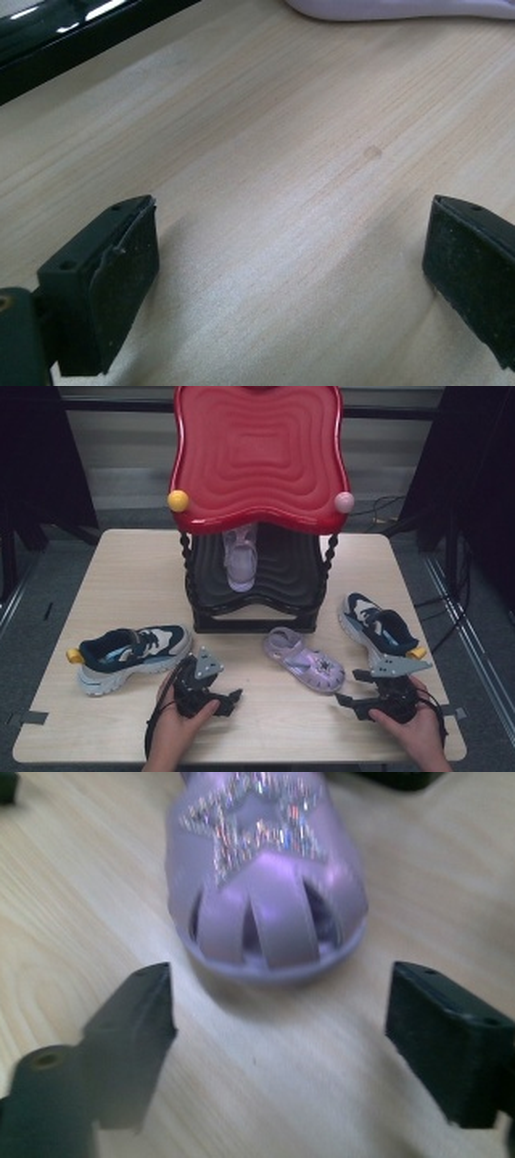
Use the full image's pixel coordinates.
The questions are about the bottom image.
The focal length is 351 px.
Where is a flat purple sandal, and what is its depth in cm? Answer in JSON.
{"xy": [263, 875], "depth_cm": 10.3}
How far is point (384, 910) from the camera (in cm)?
14.3
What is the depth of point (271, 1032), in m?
0.12
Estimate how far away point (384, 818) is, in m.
0.17
